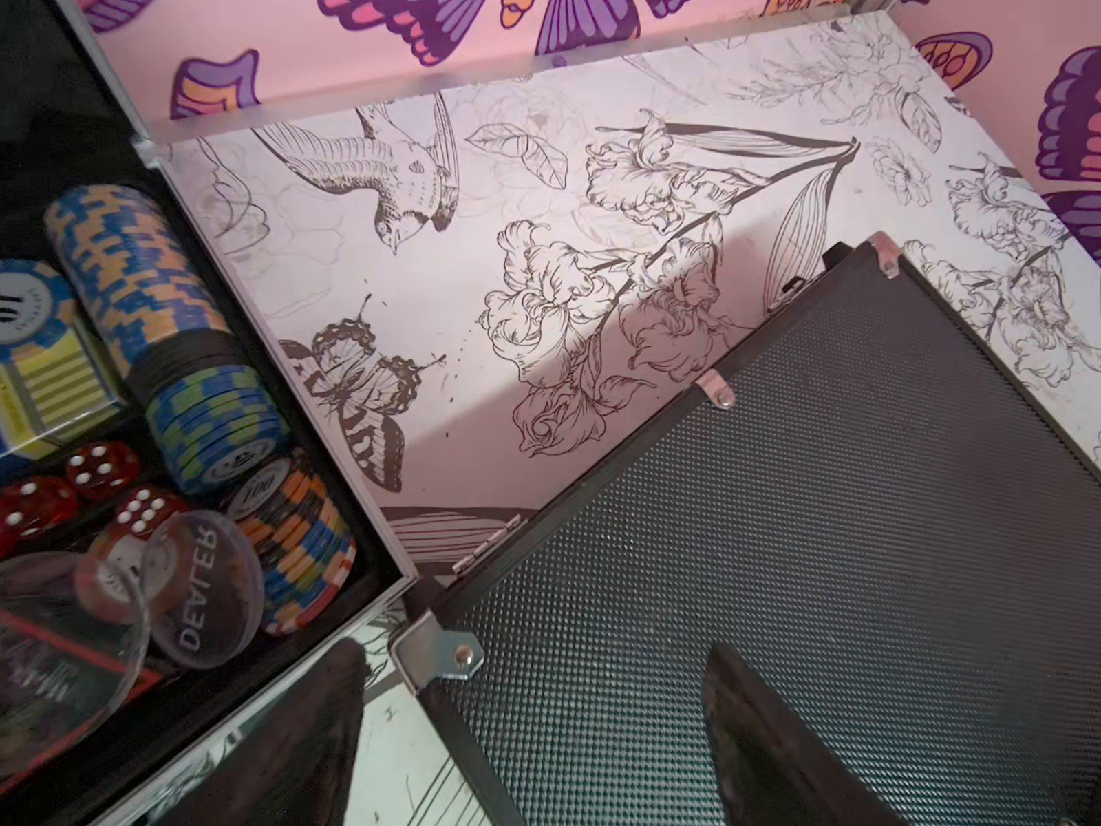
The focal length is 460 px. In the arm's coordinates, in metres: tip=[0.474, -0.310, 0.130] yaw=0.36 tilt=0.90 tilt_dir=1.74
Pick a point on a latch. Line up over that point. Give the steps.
Latch: at (431, 652)
Where the gripper would land: (497, 650)
Gap right in the picture ≈ -0.019 m
Gap up in the picture ≈ 0.000 m
Picture right, in the arm's axes = (cos(yaw), sin(yaw)) = (cos(0.36), sin(0.36)) = (0.936, 0.352)
Picture up, in the arm's axes = (-sin(yaw), cos(yaw)) = (-0.352, 0.936)
Move = gap right * picture right + gap up * picture up = -0.019 * (0.936, 0.352) + 0.000 * (-0.352, 0.936) = (-0.018, -0.007) m
Goal = tip + move = (0.474, -0.310) + (-0.018, -0.007) = (0.456, -0.317) m
Distance to move = sqrt((-0.018)^2 + (-0.007)^2) = 0.019 m
Already lined up (within 0.02 m)? 0.019 < 0.02, so yes
